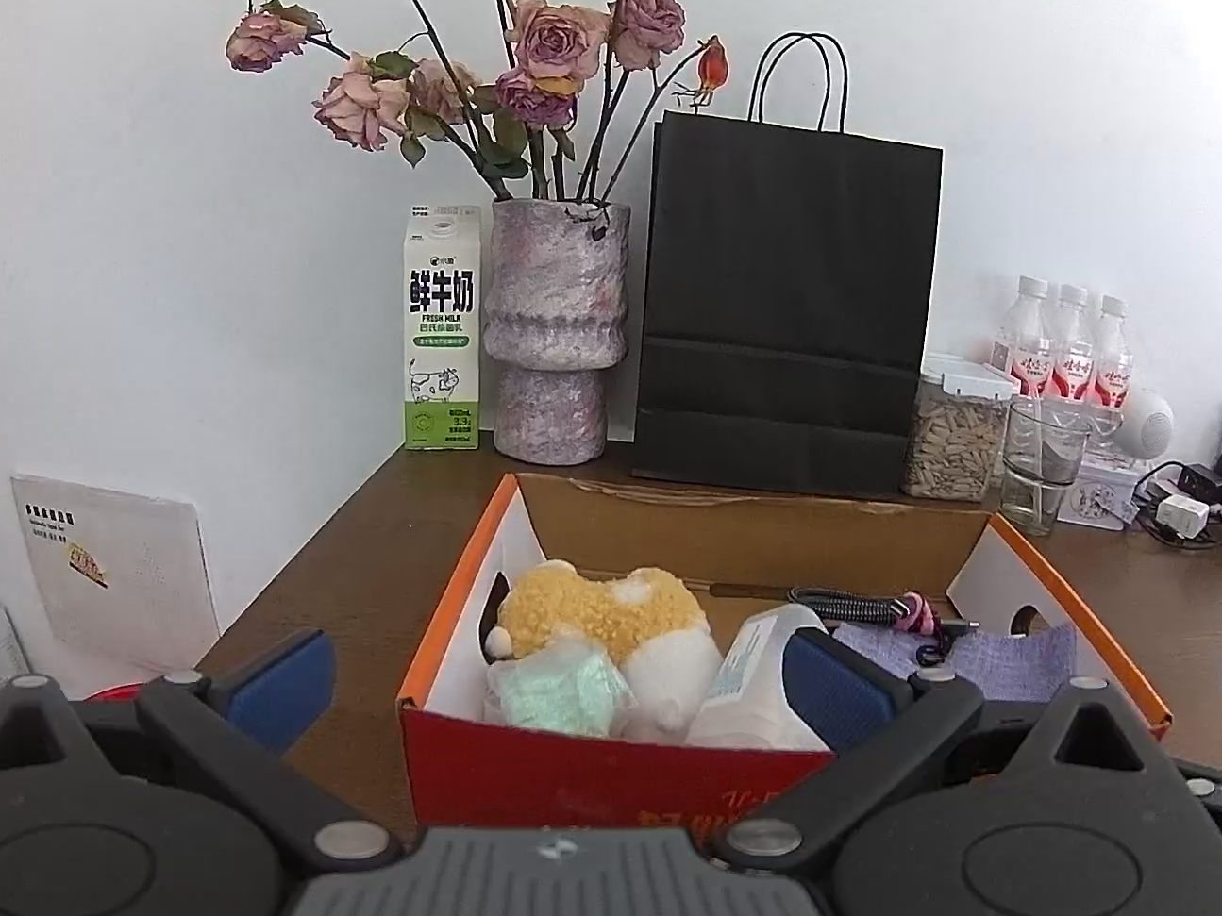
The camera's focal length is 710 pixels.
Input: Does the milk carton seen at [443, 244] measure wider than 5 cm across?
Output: Yes.
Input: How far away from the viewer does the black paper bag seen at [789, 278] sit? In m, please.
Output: 0.577 m.
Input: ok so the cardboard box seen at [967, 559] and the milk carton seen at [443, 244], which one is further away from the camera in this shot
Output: The milk carton.
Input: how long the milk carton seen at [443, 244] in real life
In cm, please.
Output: 23.5 cm.
